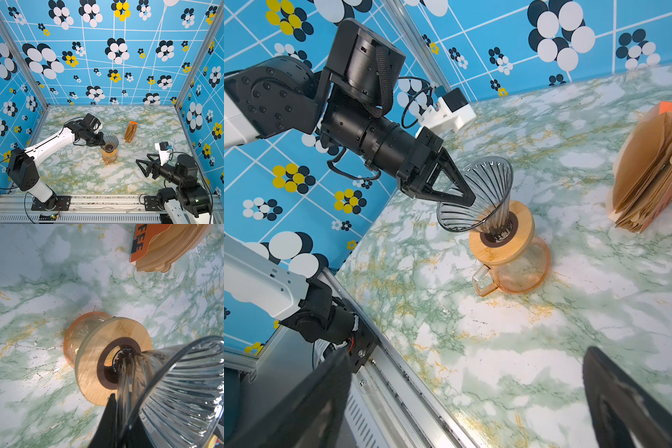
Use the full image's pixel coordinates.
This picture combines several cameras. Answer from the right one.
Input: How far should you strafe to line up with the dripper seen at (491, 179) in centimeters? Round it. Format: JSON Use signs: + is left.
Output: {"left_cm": -4}
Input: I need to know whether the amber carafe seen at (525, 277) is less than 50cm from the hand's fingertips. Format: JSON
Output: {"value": true}
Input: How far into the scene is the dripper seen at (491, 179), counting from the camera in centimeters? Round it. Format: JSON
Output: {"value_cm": 33}
